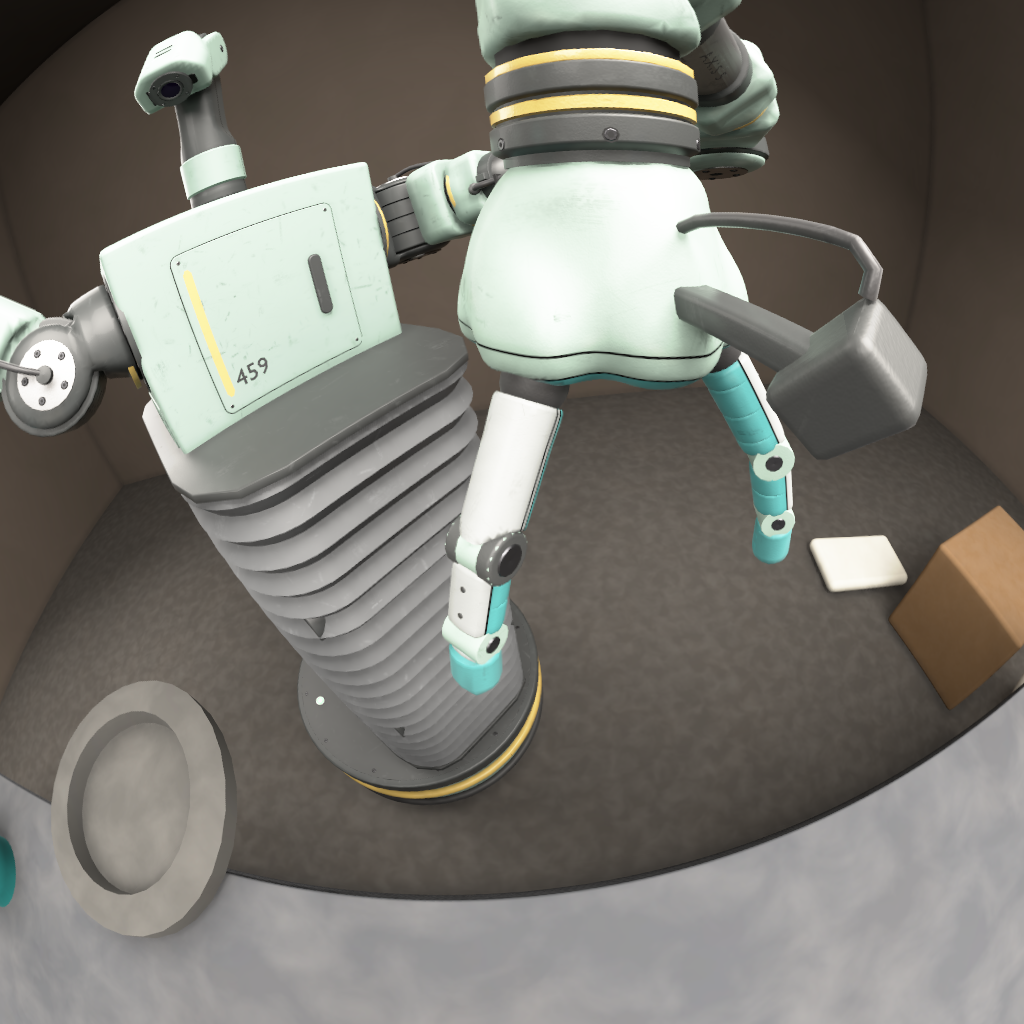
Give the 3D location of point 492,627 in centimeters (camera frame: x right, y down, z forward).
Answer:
(-0.6, 3.6, 13.8)

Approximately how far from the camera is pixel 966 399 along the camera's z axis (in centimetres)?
154.4

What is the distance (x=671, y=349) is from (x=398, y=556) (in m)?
0.370

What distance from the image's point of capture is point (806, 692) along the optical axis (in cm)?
94.4

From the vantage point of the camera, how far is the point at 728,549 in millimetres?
1350

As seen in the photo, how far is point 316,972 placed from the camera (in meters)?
0.134

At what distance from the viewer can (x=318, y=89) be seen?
1.084 metres

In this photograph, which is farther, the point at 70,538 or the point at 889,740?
the point at 70,538

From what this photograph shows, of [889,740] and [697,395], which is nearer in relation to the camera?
[889,740]

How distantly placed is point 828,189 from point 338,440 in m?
2.543

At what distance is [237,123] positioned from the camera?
109.8 cm

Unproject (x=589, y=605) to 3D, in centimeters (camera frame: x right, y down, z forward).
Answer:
(22.4, 27.0, 126.3)

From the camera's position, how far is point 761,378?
2150 mm

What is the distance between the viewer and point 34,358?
19.2 cm

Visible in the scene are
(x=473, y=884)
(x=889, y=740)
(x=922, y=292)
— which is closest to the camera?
(x=473, y=884)

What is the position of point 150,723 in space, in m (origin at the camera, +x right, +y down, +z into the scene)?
(-0.289, 0.169, 0.247)

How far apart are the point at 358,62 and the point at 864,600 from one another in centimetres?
266.6

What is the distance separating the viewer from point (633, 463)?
1736 millimetres

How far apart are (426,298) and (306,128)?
957mm

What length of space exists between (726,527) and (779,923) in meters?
1.430

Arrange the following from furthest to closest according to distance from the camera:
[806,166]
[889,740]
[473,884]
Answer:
[806,166] > [889,740] > [473,884]

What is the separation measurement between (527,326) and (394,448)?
29.2 cm
